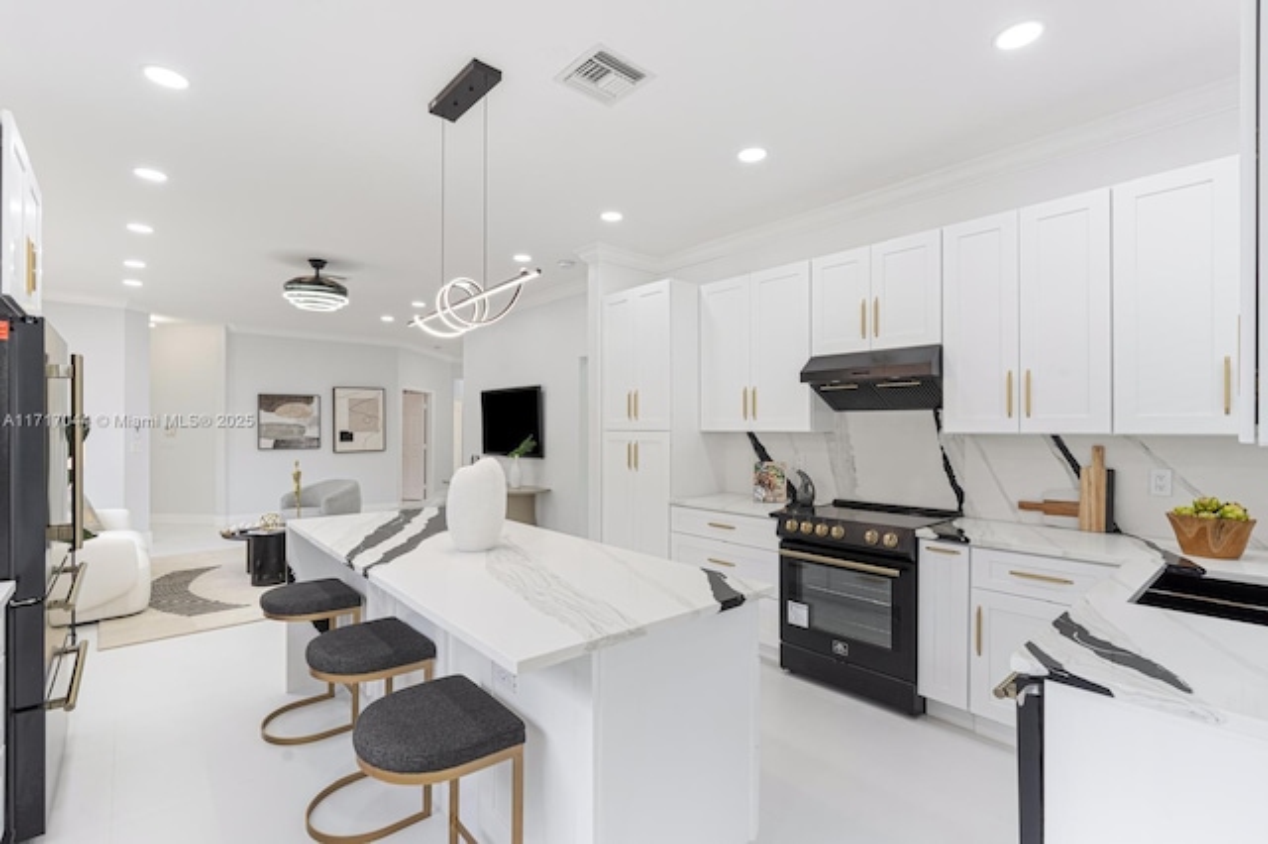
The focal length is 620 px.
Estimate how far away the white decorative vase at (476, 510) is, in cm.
235.9
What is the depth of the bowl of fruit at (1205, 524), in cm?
223.4
